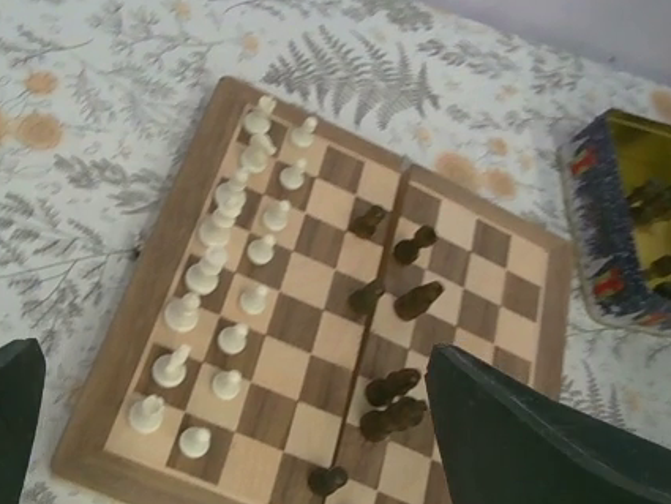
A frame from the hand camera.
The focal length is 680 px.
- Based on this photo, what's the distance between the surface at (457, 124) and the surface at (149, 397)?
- Around 36.7 cm.
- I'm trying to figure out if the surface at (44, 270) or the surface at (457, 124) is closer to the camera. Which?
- The surface at (44, 270).
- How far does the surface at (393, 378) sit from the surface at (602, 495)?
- Around 31.5 cm.
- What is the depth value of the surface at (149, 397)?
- Around 32.9 cm.
